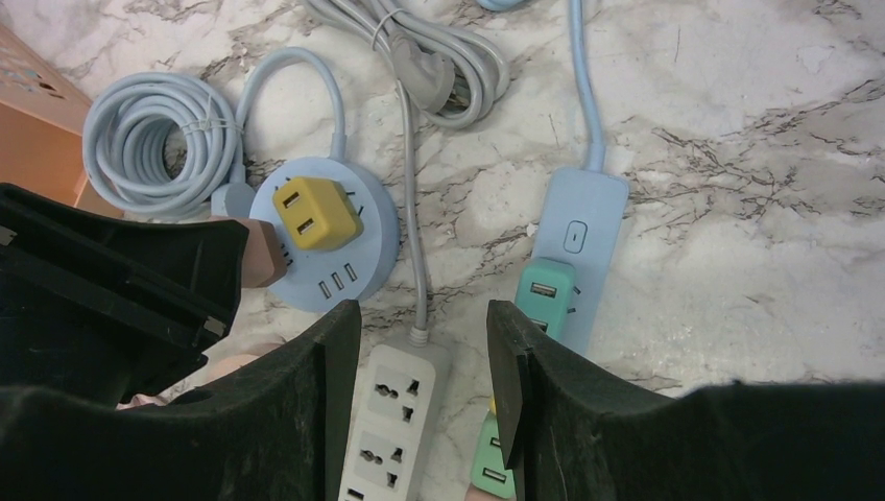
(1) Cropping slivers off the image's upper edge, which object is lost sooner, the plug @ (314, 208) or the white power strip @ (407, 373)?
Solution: the plug
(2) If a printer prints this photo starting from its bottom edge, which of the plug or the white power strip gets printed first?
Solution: the white power strip
